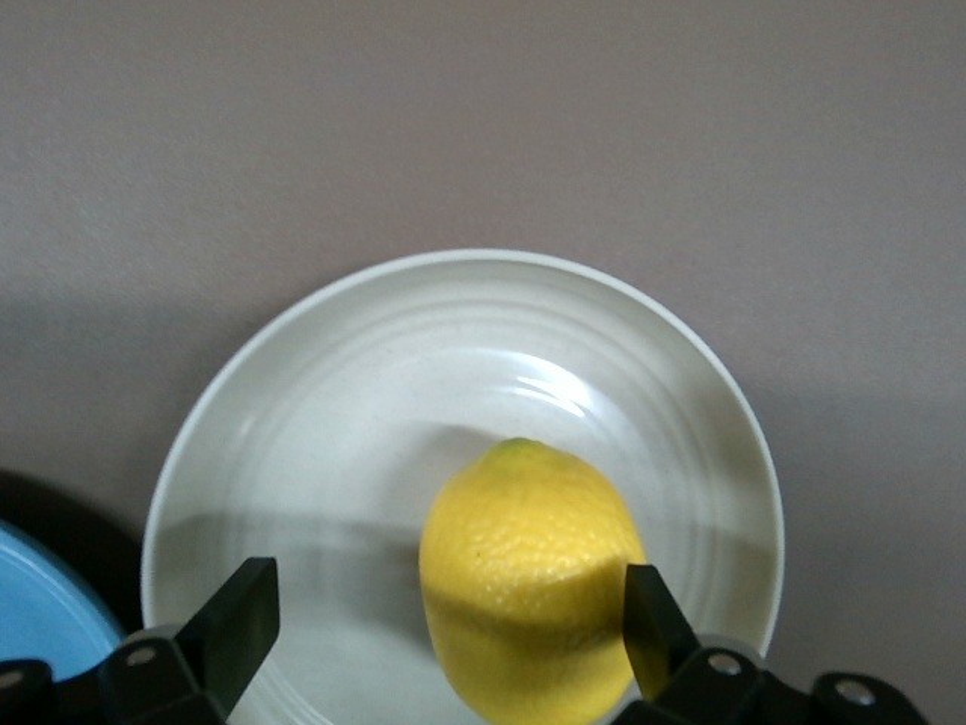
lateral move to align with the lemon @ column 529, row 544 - right: 2.0 cm
